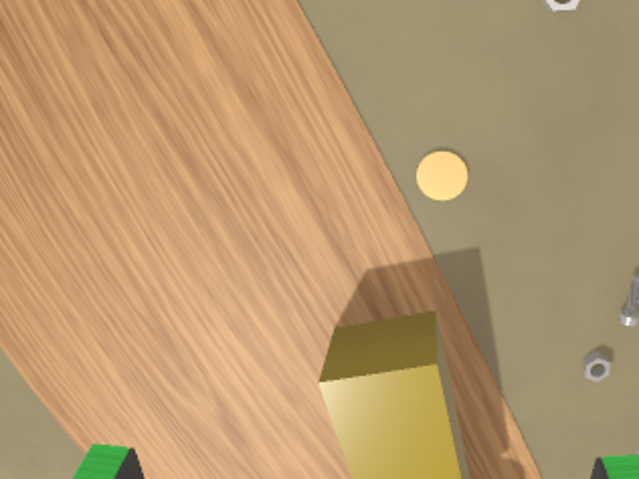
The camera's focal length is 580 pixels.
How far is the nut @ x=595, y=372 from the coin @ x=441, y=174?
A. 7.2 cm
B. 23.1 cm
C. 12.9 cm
C
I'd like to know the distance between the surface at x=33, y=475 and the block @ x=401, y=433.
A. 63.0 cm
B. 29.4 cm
B
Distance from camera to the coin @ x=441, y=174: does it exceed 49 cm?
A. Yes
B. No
B
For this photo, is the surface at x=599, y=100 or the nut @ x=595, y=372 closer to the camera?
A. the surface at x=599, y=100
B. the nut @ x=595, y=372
A
